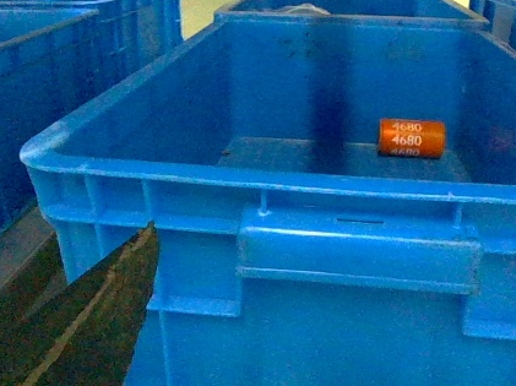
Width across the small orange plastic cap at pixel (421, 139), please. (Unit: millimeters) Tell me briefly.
Looks like 43 mm.
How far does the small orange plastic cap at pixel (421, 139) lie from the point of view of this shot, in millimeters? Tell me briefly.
About 584 mm.
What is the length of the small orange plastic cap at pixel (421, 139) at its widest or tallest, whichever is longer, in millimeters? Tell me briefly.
Estimated 78 mm.
